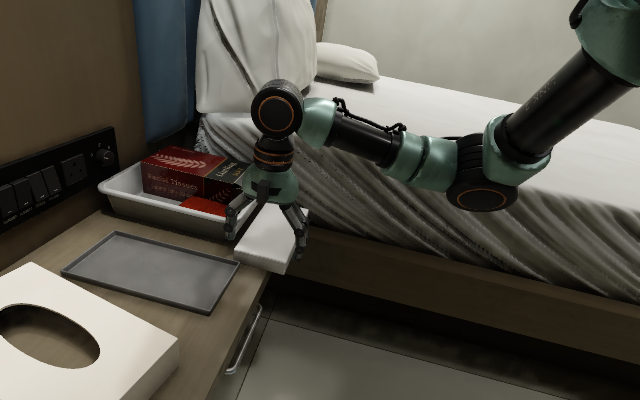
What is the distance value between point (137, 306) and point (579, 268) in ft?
3.041

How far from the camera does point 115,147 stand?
64.3 centimetres

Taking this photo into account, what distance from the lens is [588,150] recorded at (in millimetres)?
1153

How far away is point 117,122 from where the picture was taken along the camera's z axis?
64.5 centimetres

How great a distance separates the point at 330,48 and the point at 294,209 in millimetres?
1192

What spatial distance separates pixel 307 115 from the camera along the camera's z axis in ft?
1.419

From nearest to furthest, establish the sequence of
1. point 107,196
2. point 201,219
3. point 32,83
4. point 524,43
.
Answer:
point 32,83
point 201,219
point 107,196
point 524,43

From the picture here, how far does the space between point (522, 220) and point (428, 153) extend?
0.452 meters

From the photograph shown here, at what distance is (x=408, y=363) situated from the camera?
92.3cm

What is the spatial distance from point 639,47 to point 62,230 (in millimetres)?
787

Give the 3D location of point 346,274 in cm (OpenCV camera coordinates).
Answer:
(6.7, 18.9, 83.0)

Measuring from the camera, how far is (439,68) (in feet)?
8.982

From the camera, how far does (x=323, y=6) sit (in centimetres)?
234.3

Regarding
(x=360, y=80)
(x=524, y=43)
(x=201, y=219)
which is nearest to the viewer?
(x=201, y=219)

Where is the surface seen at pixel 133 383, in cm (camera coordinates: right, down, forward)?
(-19.1, 18.8, 33.4)

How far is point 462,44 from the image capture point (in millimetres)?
2630

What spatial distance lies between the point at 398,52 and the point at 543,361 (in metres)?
2.450

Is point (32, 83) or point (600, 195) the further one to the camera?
point (600, 195)

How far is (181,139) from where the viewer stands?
899mm

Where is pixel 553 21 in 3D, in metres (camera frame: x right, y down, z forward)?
(1.756, -1.342, 2.458)

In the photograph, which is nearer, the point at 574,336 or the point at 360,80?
the point at 574,336

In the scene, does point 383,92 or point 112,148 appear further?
point 383,92

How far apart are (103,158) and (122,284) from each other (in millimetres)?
247
